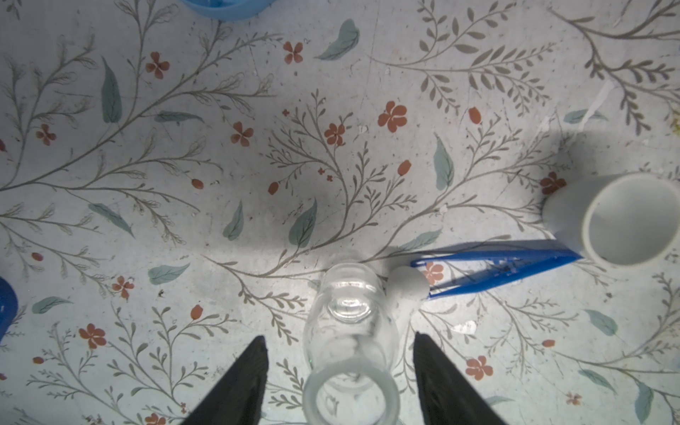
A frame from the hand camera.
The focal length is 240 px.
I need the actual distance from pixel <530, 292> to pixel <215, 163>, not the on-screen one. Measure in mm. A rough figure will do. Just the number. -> 218
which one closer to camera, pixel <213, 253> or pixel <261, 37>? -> pixel <261, 37>
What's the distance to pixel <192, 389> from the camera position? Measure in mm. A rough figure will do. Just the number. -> 178
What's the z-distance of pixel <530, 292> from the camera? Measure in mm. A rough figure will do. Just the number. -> 157
